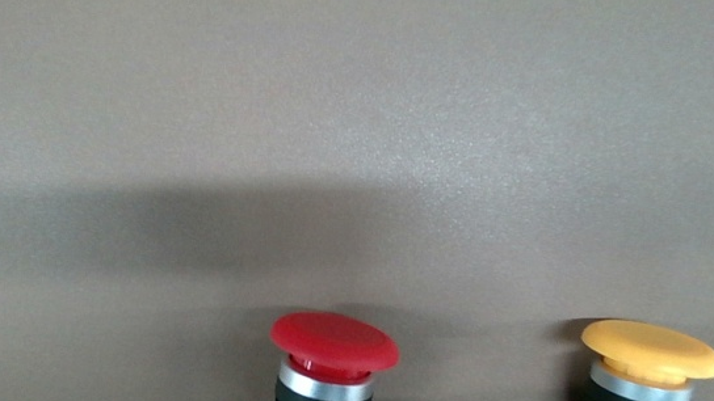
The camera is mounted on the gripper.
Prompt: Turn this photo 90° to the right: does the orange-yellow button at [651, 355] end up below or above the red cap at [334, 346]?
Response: below

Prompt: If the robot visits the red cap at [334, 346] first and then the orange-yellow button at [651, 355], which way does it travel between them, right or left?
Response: right

